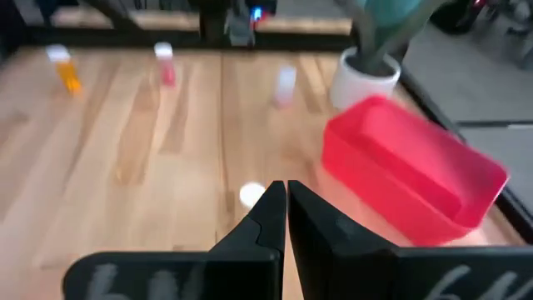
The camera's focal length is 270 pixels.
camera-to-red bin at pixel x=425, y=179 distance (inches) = 15
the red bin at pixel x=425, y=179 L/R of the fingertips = right
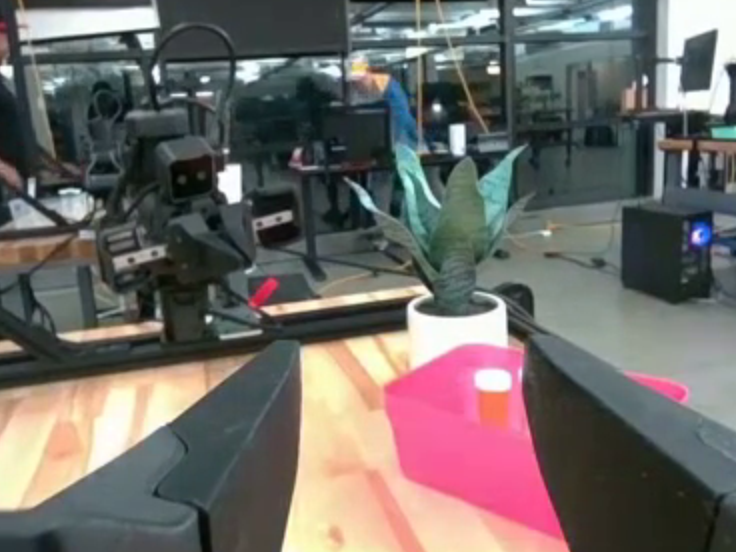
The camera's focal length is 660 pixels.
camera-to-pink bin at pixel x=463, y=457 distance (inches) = 17
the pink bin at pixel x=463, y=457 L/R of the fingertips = right
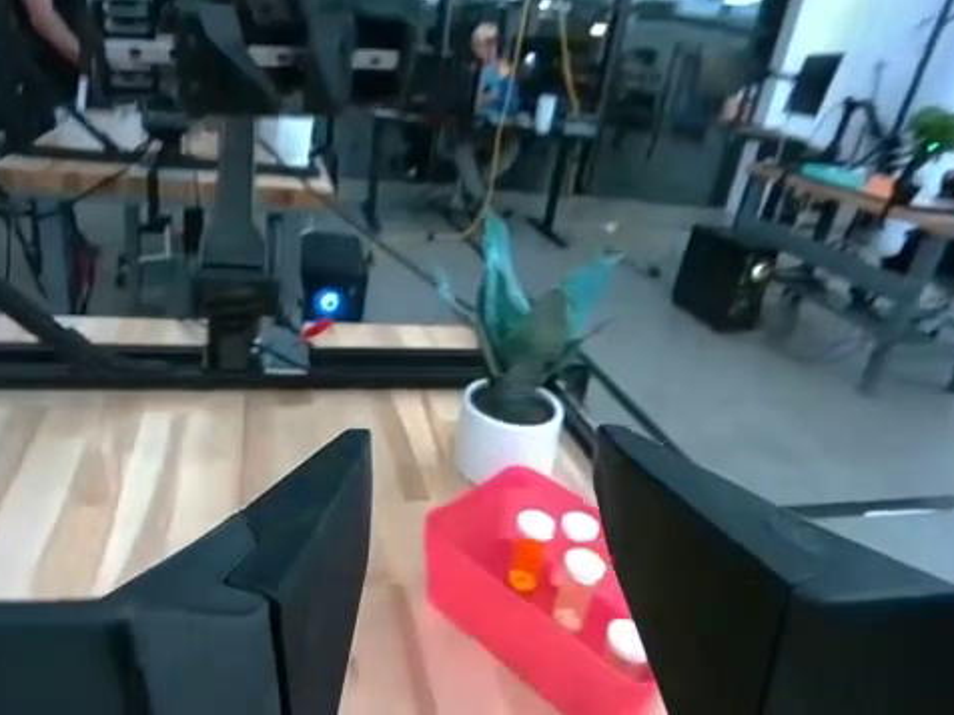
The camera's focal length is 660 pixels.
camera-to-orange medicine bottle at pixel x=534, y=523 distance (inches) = 19
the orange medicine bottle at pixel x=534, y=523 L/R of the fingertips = right
